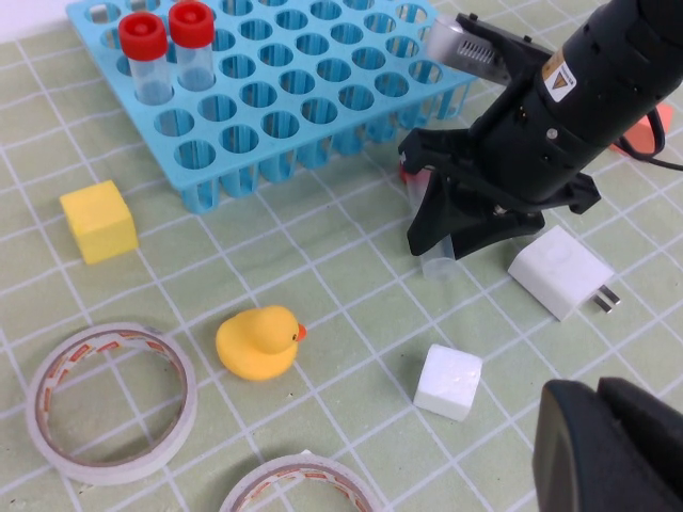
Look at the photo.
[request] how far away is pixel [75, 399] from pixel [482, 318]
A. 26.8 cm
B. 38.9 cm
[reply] A
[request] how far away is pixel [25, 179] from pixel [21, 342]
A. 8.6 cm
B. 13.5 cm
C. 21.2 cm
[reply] B
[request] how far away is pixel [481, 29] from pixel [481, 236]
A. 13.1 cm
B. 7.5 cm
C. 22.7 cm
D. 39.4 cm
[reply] A
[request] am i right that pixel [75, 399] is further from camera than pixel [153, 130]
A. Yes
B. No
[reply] B
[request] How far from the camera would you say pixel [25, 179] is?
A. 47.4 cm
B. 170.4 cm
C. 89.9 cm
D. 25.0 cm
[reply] A
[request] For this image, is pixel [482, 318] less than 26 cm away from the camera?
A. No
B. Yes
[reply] A
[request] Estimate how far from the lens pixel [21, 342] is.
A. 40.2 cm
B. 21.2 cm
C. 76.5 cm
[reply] A
